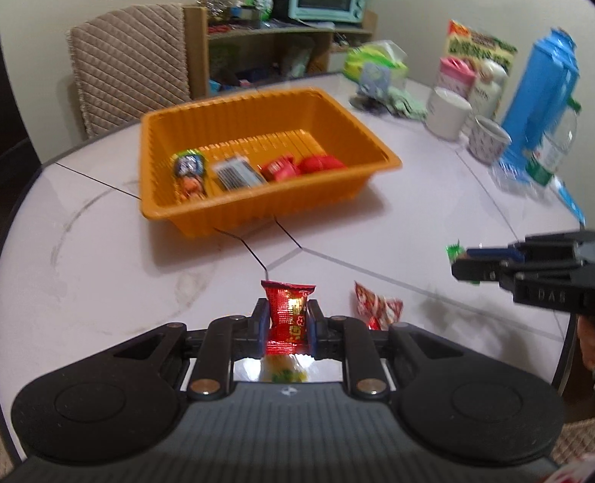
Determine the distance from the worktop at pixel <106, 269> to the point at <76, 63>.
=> The distance of the worktop at pixel <106, 269> from the point at <76, 63> is about 889 millimeters.
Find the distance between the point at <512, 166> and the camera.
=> The point at <512, 166> appears at a camera distance of 428 millimeters.
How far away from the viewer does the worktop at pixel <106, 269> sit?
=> The distance from the camera to the worktop at pixel <106, 269> is 248 millimeters.
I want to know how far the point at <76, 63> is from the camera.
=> The camera sees the point at <76, 63> at a depth of 582 millimeters.
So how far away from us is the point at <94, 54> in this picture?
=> The image puts the point at <94, 54> at a depth of 613 millimeters.
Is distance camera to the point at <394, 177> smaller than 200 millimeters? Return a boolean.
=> False
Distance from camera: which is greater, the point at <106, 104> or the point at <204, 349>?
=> Comparing the point at <106, 104> with the point at <204, 349>, the object at greater depth is the point at <106, 104>.
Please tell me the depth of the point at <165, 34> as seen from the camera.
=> The depth of the point at <165, 34> is 729 millimeters.
